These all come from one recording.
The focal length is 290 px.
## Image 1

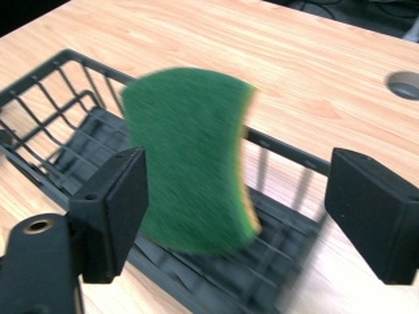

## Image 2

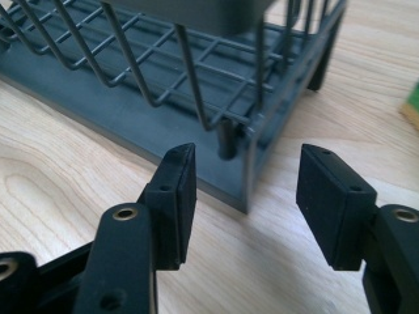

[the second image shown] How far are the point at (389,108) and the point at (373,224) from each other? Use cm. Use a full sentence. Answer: The distance from the point at (389,108) to the point at (373,224) is 12.4 cm.
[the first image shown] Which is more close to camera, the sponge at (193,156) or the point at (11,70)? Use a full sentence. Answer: The sponge at (193,156) and the point at (11,70) differ in depth, and the closer of them is the sponge at (193,156).
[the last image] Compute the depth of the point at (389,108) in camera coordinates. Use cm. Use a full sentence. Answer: Judging by eye, the point at (389,108) is 16.2 cm from the camera.
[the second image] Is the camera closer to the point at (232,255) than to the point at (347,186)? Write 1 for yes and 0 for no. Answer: 0
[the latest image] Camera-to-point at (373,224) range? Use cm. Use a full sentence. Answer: Judging by eye, the point at (373,224) is 6.8 cm from the camera.
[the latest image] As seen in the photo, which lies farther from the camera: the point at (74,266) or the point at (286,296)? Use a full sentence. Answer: Ranking the point at (74,266) and the point at (286,296) by depth, the farther comes out as the point at (286,296).
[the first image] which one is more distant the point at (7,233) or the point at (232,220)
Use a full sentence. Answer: Of the two, the point at (7,233) and the point at (232,220), the farther is the point at (7,233).
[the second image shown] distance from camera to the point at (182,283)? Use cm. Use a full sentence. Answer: Judging by eye, the point at (182,283) is 12.8 cm from the camera.
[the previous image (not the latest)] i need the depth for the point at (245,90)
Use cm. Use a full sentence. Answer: The camera sees the point at (245,90) at a depth of 14.5 cm.
